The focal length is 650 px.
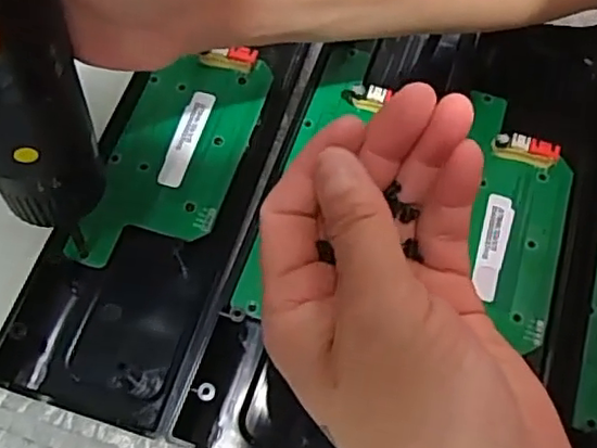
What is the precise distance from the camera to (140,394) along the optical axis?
9.84 inches

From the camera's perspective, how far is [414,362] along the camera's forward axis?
6.20 inches

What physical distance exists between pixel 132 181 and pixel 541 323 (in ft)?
0.590

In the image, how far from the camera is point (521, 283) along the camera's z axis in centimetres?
26.8

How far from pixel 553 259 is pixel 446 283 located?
0.316 ft

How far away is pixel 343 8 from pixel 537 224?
13.6 cm

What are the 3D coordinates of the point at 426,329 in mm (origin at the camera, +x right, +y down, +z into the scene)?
(32, 26, 161)

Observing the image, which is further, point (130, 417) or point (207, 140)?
point (207, 140)

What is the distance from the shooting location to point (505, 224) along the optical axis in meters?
0.278

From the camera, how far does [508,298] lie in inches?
10.42

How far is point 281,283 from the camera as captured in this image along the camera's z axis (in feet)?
0.628

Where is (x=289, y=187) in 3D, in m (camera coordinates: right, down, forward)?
(-0.003, -0.012, 0.204)

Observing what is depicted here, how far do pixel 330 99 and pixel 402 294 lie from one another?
0.499 ft

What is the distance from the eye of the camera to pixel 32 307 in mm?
258

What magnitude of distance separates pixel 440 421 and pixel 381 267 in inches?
1.63

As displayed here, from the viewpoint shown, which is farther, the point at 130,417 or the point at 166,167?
the point at 166,167

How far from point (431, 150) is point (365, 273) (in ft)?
0.162

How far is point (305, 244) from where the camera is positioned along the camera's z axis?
0.201 meters

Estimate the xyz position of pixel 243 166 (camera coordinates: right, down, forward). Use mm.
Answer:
(-24, -25, 286)

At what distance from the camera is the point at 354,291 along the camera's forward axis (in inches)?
6.64
